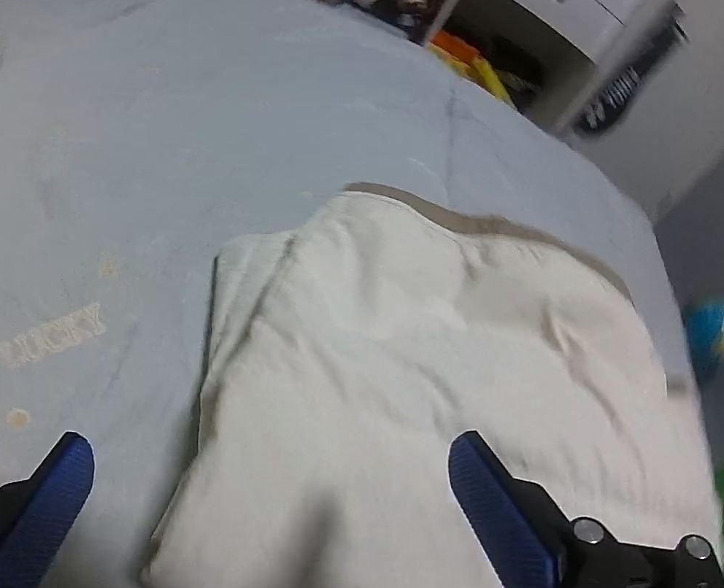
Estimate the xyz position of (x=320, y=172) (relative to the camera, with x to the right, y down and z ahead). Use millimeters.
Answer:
(-37, -118, 427)

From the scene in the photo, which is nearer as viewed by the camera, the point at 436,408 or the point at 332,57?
the point at 436,408

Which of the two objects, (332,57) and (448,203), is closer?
(448,203)

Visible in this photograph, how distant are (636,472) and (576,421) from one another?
7.4 cm

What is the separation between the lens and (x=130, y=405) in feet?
0.722

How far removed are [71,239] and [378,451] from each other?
241 mm

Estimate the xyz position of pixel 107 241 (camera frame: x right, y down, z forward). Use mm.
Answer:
(-173, -38, 273)

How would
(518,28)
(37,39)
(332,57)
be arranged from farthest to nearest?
(518,28)
(332,57)
(37,39)

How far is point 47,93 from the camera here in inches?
13.08

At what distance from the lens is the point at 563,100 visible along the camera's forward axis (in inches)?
53.02

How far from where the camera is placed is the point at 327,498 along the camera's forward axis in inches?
7.24

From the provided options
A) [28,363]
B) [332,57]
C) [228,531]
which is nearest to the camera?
[228,531]

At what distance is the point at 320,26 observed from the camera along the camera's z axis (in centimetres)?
68.3

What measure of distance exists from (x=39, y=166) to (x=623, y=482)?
19.31 inches

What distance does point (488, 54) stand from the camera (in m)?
1.577

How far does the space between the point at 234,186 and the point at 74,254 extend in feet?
0.493

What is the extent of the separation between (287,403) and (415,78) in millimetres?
682

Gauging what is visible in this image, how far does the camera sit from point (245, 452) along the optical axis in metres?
0.185

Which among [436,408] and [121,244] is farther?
[121,244]

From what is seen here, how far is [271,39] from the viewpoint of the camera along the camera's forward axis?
1.894 feet

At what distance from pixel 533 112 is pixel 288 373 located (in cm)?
166.5

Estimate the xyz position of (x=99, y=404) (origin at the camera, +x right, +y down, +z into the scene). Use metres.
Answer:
(-0.142, 0.061, 0.211)

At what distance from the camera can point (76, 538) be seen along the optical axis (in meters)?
0.165
